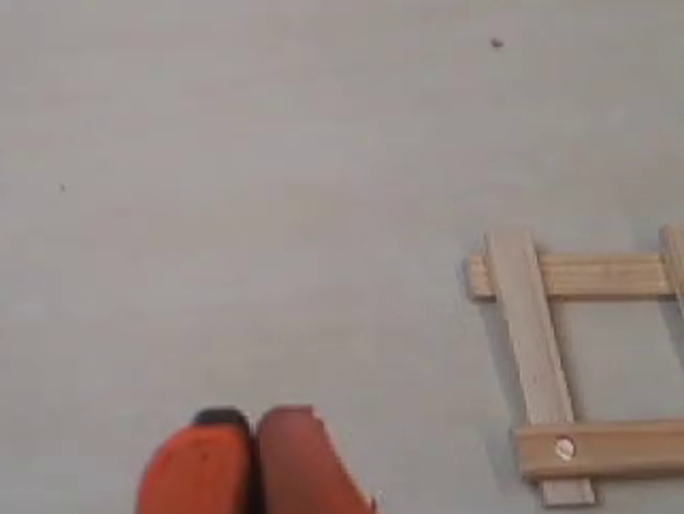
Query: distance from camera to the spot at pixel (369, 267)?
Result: About 43.5 cm from the camera.
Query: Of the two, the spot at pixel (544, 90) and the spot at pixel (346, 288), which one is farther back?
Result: Farther: the spot at pixel (544, 90)
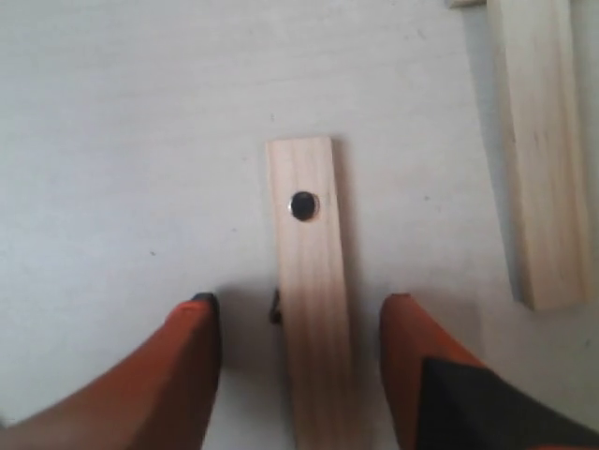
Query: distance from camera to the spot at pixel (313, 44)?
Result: About 12.3 cm from the camera.
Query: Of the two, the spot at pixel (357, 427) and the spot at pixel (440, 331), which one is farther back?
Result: Farther: the spot at pixel (357, 427)
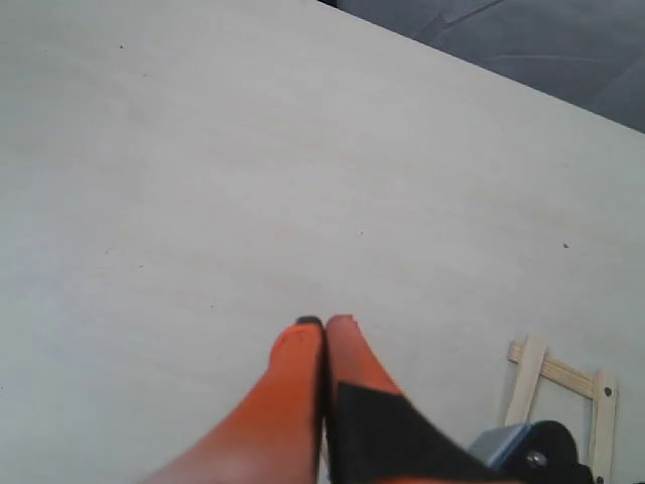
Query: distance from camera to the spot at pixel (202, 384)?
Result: About 38.1 cm from the camera.
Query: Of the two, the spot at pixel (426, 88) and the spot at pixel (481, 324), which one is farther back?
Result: Farther: the spot at pixel (426, 88)
